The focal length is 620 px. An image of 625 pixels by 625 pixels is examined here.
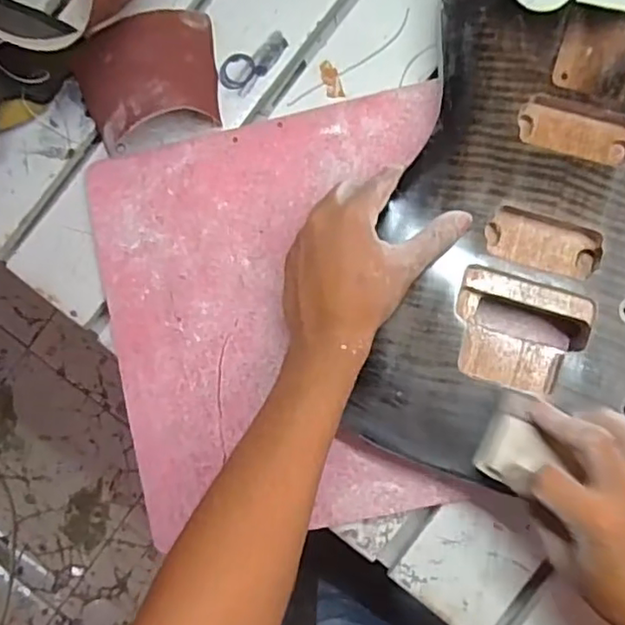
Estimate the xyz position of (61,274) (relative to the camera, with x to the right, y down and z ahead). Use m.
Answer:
(-0.214, -0.032, 0.534)

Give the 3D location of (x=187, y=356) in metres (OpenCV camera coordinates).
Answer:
(-0.103, 0.037, 0.508)

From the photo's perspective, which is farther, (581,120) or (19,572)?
(19,572)

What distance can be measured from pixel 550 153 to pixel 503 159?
0.034 m

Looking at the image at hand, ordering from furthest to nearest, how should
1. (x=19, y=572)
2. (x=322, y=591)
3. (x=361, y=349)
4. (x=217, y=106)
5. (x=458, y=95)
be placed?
(x=19, y=572)
(x=322, y=591)
(x=217, y=106)
(x=458, y=95)
(x=361, y=349)

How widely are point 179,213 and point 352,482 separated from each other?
26.4 centimetres

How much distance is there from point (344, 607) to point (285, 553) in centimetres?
31.8

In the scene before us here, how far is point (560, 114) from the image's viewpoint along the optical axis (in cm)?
47.3

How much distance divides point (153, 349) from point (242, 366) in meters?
0.074

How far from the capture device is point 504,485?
41.6 cm

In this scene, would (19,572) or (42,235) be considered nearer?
(42,235)

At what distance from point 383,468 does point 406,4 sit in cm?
39.1

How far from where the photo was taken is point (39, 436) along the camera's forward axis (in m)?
1.346

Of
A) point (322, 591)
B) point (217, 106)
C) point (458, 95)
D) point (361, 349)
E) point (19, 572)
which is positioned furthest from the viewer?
point (19, 572)

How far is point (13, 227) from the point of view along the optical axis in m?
0.541

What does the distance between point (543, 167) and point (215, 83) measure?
0.279 metres

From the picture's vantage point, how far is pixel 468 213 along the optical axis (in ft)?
1.471

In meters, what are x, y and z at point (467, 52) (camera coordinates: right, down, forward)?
(0.117, -0.196, 0.470)

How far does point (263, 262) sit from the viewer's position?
0.511 meters

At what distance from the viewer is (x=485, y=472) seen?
433 millimetres

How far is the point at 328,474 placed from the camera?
49.1cm

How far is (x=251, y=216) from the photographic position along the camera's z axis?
0.514m

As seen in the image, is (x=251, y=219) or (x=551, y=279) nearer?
(x=551, y=279)
